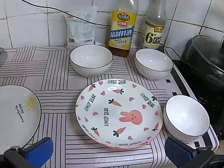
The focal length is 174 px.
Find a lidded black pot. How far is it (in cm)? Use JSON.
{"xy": [216, 64], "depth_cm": 47.2}
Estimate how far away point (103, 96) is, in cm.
44.1
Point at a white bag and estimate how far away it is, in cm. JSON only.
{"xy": [82, 29], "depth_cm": 52.7}
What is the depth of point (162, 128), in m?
0.403
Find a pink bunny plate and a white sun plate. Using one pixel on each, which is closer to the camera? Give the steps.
Pink bunny plate: at (119, 114), depth ≈ 40.7 cm
White sun plate: at (3, 117), depth ≈ 36.4 cm
Depths: 36.4 < 40.7
Closer: white sun plate
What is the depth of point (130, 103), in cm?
43.6
